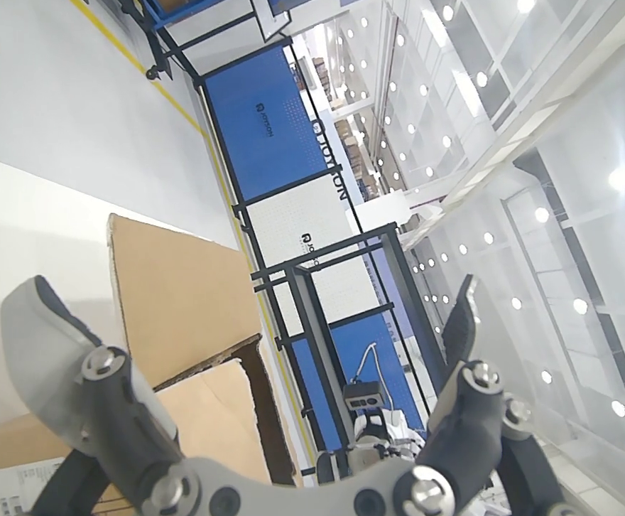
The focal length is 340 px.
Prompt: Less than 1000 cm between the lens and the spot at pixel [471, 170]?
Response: Yes.

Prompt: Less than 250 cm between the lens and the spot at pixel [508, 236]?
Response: No.

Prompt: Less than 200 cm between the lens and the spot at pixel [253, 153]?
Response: No.

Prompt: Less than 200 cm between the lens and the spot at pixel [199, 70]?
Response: No.

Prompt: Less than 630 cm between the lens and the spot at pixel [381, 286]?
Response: Yes.

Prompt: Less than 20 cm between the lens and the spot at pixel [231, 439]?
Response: No.

